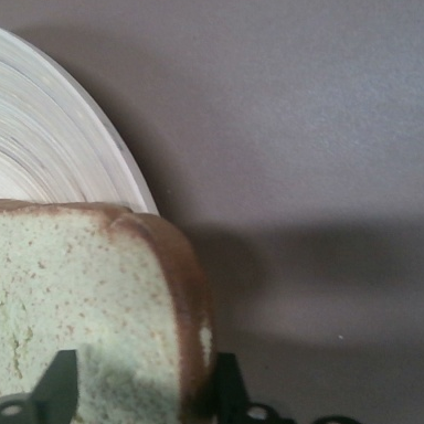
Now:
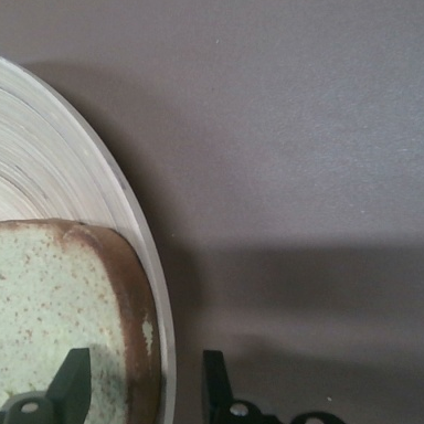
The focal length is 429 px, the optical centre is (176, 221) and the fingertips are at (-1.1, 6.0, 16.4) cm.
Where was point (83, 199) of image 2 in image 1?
[81, 164]
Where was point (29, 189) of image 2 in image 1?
[26, 160]
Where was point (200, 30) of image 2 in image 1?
out of view
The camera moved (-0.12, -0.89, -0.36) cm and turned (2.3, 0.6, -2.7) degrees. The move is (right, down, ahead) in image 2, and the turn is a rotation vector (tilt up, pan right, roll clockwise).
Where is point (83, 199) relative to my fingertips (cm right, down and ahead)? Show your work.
Match in image 1: (81, 164)
Lens distortion: small
Corrected for the turn = (81, 164) rotated by (-2.3, -0.6, 2.7) degrees = (79, 177)
Disparity in y = 177 - 199 = -22 px
Pixels from centre = 177 - 221 = -44 px
Depth = (focal length * move down - pixels from centre * move ahead) / disparity = (429 * (-0.89) - (-44) * (-0.36)) / (-22) = (-381.81 - 15.84) / (-22) = -397.65 / (-22) = 18.1 cm
Right of the camera = (x - centre x) * depth / focal length = (83 - 176) * 18.1 / 429 = -3.9 cm
Down from the camera = (y - centre y) * depth / focal length = (199 - 221) * 18.1 / 429 = -0.9 cm
Offset = (right, down, depth) - fingertips = (-3.9, -0.9, 18.1) - (-1.1, 6.0, 16.4) = (-2.8, -6.9, 1.7) cm
Between the fingers? no
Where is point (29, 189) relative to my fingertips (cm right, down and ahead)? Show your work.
Match in image 1: (26, 160)
Lens distortion: small
Corrected for the turn = (26, 160) rotated by (-2.3, -0.6, 2.7) degrees = (24, 170)
Disparity in y = 170 - 189 = -19 px
Pixels from centre = 170 - 221 = -51 px
Depth = (focal length * move down - pixels from centre * move ahead) / disparity = (429 * (-0.89) - (-51) * (-0.36)) / (-19) = (-381.81 - 18.36) / (-19) = -400.17 / (-19) = 21.1 cm
Right of the camera = (x - centre x) * depth / focal length = (29 - 176) * 21.1 / 429 = -7.2 cm
Down from the camera = (y - centre y) * depth / focal length = (189 - 221) * 21.1 / 429 = -1.6 cm
Offset = (right, down, depth) - fingertips = (-7.2, -1.6, 21.1) - (-1.1, 6.0, 16.4) = (-6.1, -7.6, 4.7) cm
Between the fingers? no
